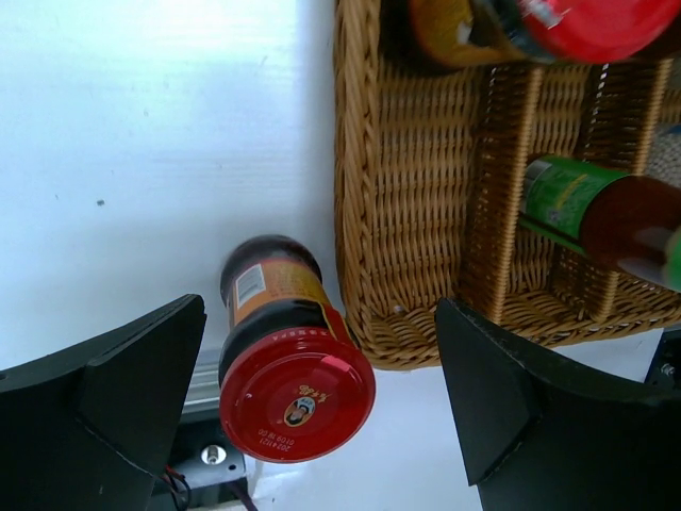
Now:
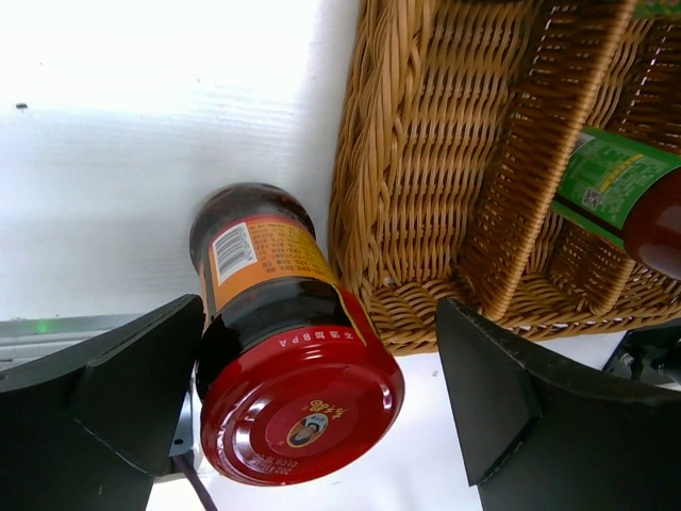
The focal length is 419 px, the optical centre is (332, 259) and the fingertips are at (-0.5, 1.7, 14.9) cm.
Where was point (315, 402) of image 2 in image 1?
[302, 386]
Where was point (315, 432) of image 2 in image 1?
[306, 414]
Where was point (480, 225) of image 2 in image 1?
[471, 251]
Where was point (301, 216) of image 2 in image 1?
[307, 259]
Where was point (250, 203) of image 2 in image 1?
[265, 250]
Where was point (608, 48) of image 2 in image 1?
[530, 97]
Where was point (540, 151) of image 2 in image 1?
[500, 183]
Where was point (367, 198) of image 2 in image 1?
[351, 239]
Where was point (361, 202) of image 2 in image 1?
[347, 243]
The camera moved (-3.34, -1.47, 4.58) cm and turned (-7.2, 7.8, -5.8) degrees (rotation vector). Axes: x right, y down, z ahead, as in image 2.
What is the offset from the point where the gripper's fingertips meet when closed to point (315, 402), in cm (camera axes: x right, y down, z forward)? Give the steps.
Match in image 1: (302, 386)
Lens distortion: small
Corrected for the turn = (302, 386) rotated by (7.2, -7.8, 5.8) degrees = (235, 326)
Parallax in x = 235 - 315 = -80 px
Pixels from centre = 235 - 332 = -97 px
Depth = (focal length * move right - pixels from centre * move ahead) / parallax = (419 * (-3.34) - (-97) * 4.58) / (-80) = (-1399.46 - (-444.26)) / (-80) = -955.2 / (-80) = 11.9 cm
Right of the camera = (x - centre x) * depth / focal length = (315 - 332) * 11.9 / 419 = -0.5 cm
Down from the camera = (y - centre y) * depth / focal length = (402 - 259) * 11.9 / 419 = 4.1 cm
From the fingertips = (right, down, depth) - fingertips = (-0.5, 4.1, 11.9) - (-0.5, 1.7, 14.9) = (0.0, 2.4, -3.0) cm
Would the fingertips close on that exact spot? maybe
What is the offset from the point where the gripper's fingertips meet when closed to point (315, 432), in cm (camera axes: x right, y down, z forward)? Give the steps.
Match in image 1: (306, 414)
Lens distortion: small
Corrected for the turn = (306, 414) rotated by (7.2, -7.8, 5.8) degrees = (237, 353)
Parallax in y = 353 - 432 = -79 px
Pixels from centre = 353 - 259 = 94 px
Depth = (focal length * move down - pixels from centre * move ahead) / parallax = (419 * (-1.47) - 94 * 4.58) / (-79) = (-615.93 - 430.52) / (-79) = -1046.45 / (-79) = 13.2 cm
Right of the camera = (x - centre x) * depth / focal length = (315 - 332) * 13.2 / 419 = -0.5 cm
Down from the camera = (y - centre y) * depth / focal length = (432 - 259) * 13.2 / 419 = 5.5 cm
From the fingertips = (right, down, depth) - fingertips = (-0.5, 5.5, 13.2) - (-0.5, 1.7, 14.9) = (0.0, 3.8, -1.7) cm
Would the fingertips close on that exact spot? maybe
